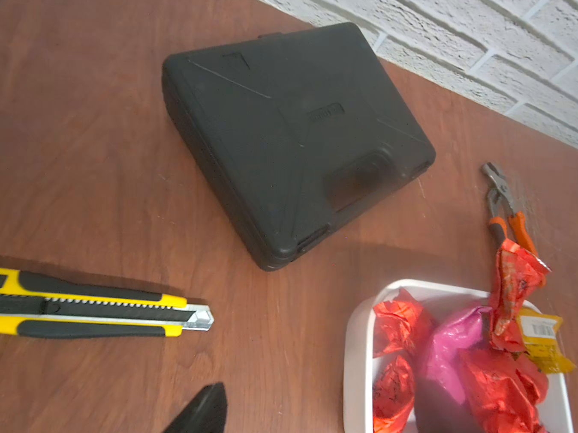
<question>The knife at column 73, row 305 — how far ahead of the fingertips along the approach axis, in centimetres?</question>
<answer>9.9 centimetres</answer>
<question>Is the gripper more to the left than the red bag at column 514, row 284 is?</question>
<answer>Yes</answer>
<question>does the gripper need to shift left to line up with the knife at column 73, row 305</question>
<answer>Yes</answer>
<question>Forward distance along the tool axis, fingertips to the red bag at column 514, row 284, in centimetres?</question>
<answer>16.4 centimetres</answer>
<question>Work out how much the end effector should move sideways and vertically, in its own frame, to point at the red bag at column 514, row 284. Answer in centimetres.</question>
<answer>Right: 18.7 centimetres / down: 8.5 centimetres</answer>
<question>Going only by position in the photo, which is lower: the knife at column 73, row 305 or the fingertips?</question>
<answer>The fingertips</answer>
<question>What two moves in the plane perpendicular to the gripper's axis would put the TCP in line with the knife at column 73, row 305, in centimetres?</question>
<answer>Left: 18.1 centimetres / down: 5.2 centimetres</answer>
